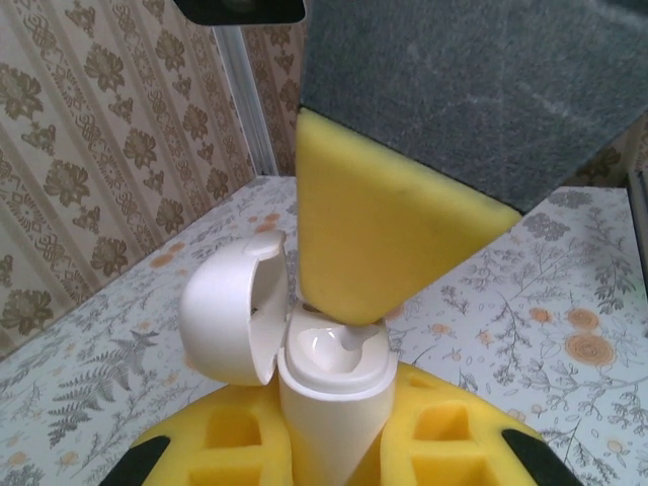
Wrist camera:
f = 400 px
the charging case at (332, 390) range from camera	60 mm
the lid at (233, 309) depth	59 mm
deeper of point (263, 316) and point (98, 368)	point (98, 368)
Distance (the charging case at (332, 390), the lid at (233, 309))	20 mm
